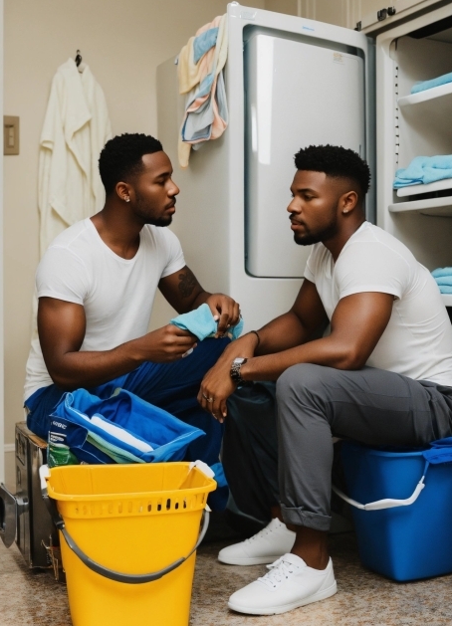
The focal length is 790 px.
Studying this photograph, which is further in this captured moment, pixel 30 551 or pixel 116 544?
pixel 30 551

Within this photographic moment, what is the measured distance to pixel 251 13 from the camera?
2.41 metres

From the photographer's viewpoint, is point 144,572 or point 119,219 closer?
point 144,572

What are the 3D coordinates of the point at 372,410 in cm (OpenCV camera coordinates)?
(36, 24, 193)

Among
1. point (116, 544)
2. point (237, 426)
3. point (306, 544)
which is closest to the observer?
point (116, 544)

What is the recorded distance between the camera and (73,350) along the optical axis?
209 cm

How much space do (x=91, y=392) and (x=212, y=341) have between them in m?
0.39

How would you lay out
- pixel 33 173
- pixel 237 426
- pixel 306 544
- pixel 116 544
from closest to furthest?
pixel 116 544 < pixel 306 544 < pixel 237 426 < pixel 33 173

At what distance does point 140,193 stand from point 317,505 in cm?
101

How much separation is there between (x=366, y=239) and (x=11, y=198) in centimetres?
179

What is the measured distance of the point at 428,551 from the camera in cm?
201

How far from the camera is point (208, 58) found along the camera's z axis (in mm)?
2489

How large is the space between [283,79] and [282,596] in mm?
1513

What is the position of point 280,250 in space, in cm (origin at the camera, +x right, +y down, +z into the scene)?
(17, -20, 248)

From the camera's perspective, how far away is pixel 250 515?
7.59 ft

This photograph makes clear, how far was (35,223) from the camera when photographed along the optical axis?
11.0 ft

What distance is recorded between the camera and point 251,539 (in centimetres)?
216

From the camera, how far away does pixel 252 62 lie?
2.41m

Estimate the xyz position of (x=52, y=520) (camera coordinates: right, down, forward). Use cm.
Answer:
(-43, 52, 199)

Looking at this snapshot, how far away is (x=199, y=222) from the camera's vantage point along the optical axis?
260 cm

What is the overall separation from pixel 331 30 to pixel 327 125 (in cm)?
31

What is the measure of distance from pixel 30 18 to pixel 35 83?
0.27 metres

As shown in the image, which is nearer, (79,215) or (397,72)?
(397,72)
